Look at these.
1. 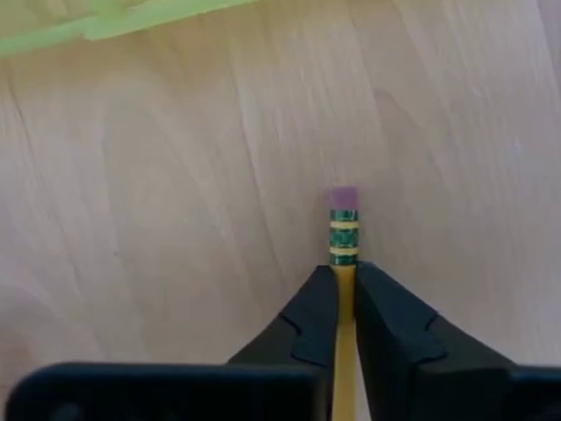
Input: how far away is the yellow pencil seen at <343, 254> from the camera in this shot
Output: Around 0.092m.
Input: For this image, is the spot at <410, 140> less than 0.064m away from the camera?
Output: no
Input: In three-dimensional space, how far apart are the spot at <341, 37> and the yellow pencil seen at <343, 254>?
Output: I get 0.049m.
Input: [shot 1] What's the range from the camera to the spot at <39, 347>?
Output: Roughly 0.103m.
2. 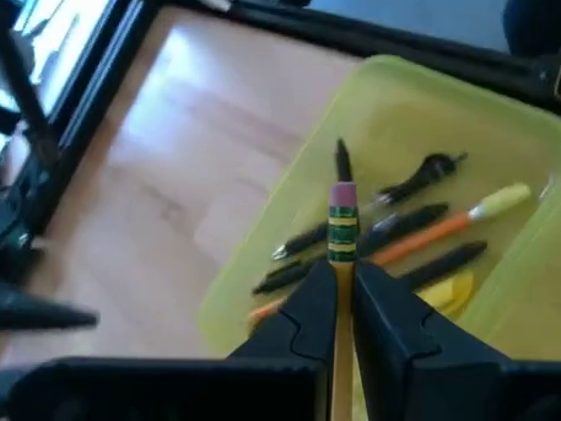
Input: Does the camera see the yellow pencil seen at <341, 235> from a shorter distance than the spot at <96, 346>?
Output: yes
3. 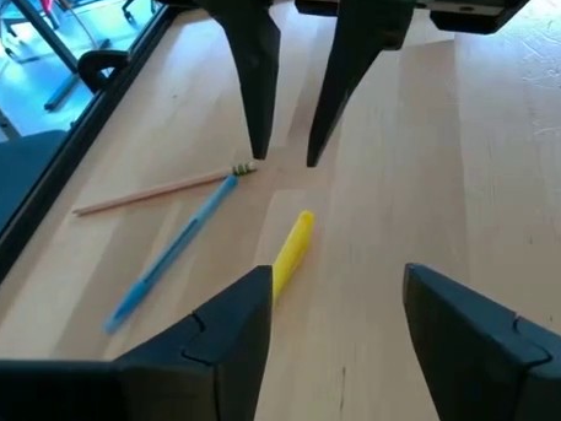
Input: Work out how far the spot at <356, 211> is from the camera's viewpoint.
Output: 0.282m from the camera.
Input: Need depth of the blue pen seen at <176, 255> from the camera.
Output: Close to 0.311m.
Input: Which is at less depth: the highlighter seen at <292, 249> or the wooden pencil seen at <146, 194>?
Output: The highlighter, I think.
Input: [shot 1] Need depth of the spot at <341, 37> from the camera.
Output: Around 0.088m.
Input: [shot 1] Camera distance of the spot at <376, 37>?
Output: Somewhere near 0.088m.
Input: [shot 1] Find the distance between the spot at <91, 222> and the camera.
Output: Close to 0.098m.
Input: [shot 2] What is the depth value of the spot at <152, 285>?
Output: That's 0.349m.
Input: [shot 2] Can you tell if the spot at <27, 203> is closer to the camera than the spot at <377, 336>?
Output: no
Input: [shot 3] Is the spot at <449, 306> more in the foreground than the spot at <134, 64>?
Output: yes
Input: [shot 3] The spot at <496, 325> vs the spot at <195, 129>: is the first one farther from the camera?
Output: no
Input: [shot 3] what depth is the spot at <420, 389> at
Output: 0.200m from the camera.
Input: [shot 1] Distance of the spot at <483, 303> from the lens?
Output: The spot at <483, 303> sits about 0.094m away.
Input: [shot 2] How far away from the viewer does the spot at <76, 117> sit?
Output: The camera is 0.441m from the spot at <76, 117>.
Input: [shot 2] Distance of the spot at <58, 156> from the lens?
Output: Looks like 0.441m.
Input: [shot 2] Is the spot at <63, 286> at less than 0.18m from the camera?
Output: no
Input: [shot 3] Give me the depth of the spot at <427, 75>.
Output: 0.348m from the camera.
